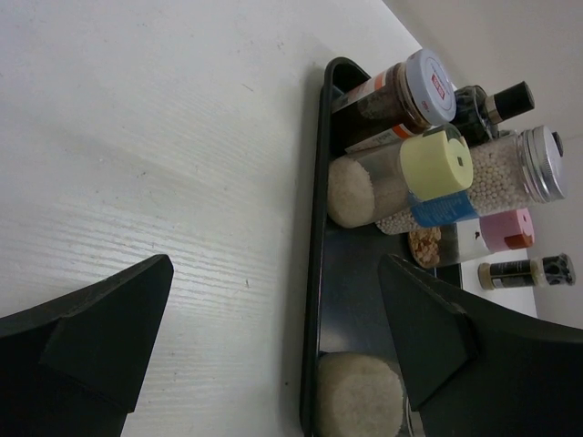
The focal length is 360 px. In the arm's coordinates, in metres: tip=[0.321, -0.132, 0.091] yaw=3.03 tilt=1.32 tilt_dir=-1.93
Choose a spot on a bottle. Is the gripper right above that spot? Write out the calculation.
Bottle: pixel (407, 99)
Spot straight below the gripper: (182, 286)
Offset right in the picture ~ 0.127 m
Offset up in the picture ~ 0.147 m
Picture right, in the arm's axes = (cos(yaw), sin(yaw)) = (cos(3.03), sin(3.03)) = (-0.994, 0.111)
Picture up, in the arm's axes = (-sin(yaw), cos(yaw)) = (-0.111, -0.994)
Move = offset right * picture right + offset up * picture up = 0.127 * (-0.994, 0.111) + 0.147 * (-0.111, -0.994) = (-0.143, -0.132) m
New position = tip + move = (0.321, -0.132) + (-0.143, -0.132) = (0.178, -0.264) m
Length of the move = sqrt((-0.143)**2 + (-0.132)**2) = 0.195 m
Lined up (within 0.02 m)? 0.195 >= 0.02, so no
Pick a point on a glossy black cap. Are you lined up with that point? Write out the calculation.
Glossy black cap: pixel (515, 100)
Spot straight below the gripper: (182, 286)
Offset right in the picture ~ 0.206 m
Offset up in the picture ~ 0.157 m
Picture right, in the arm's axes = (cos(yaw), sin(yaw)) = (cos(3.03), sin(3.03)) = (-0.994, 0.111)
Picture up, in the arm's axes = (-sin(yaw), cos(yaw)) = (-0.111, -0.994)
Move = offset right * picture right + offset up * picture up = 0.206 * (-0.994, 0.111) + 0.157 * (-0.111, -0.994) = (-0.222, -0.133) m
New position = tip + move = (0.321, -0.132) + (-0.222, -0.133) = (0.099, -0.265) m
Length of the move = sqrt((-0.222)**2 + (-0.133)**2) = 0.259 m
Lined up (within 0.02 m)? 0.259 >= 0.02, so no
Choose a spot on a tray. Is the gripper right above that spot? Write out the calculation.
Tray: pixel (344, 309)
Spot straight below the gripper: (182, 286)
Offset right in the picture ~ 0.145 m
Offset up in the picture ~ -0.003 m
Picture right, in the arm's axes = (cos(yaw), sin(yaw)) = (cos(3.03), sin(3.03)) = (-0.994, 0.111)
Picture up, in the arm's axes = (-sin(yaw), cos(yaw)) = (-0.111, -0.994)
Move = offset right * picture right + offset up * picture up = 0.145 * (-0.994, 0.111) + (-0.003) * (-0.111, -0.994) = (-0.144, 0.019) m
New position = tip + move = (0.321, -0.132) + (-0.144, 0.019) = (0.177, -0.113) m
Length of the move = sqrt((-0.144)**2 + 0.019**2) = 0.145 m
Lined up (within 0.02 m)? 0.145 >= 0.02, so no
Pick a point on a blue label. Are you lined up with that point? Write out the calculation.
Blue label: pixel (452, 208)
Spot straight below the gripper: (182, 286)
Offset right in the picture ~ 0.195 m
Offset up in the picture ~ 0.076 m
Picture right, in the arm's axes = (cos(yaw), sin(yaw)) = (cos(3.03), sin(3.03)) = (-0.994, 0.111)
Picture up, in the arm's axes = (-sin(yaw), cos(yaw)) = (-0.111, -0.994)
Move = offset right * picture right + offset up * picture up = 0.195 * (-0.994, 0.111) + 0.076 * (-0.111, -0.994) = (-0.202, -0.054) m
New position = tip + move = (0.321, -0.132) + (-0.202, -0.054) = (0.119, -0.186) m
Length of the move = sqrt((-0.202)**2 + (-0.054)**2) = 0.209 m
Lined up (within 0.02 m)? 0.209 >= 0.02, so no
